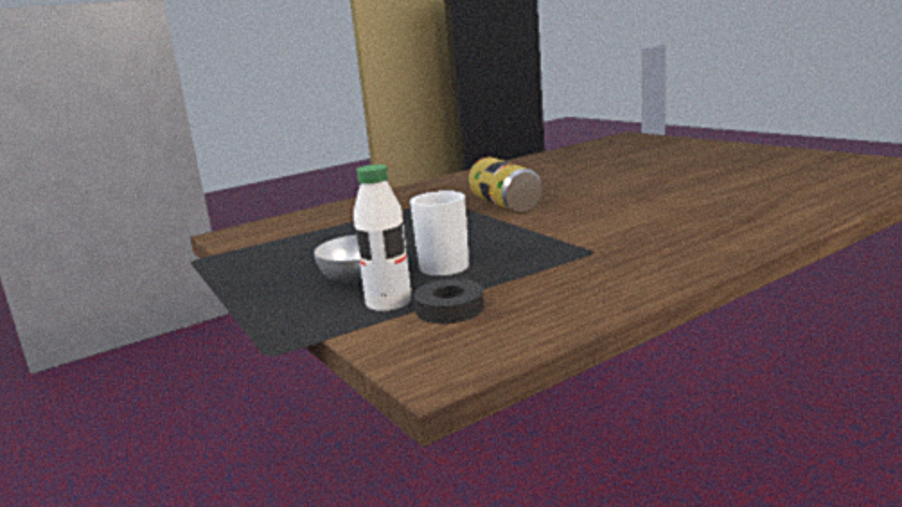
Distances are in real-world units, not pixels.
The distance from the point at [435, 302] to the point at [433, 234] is 127 millimeters.
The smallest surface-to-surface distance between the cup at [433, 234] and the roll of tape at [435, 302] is 63 millimeters.
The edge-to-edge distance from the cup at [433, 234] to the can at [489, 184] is 171 millimeters.
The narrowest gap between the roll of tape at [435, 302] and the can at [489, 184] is 285 millimeters.
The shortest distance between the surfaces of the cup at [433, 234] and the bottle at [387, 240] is 54 millimeters.
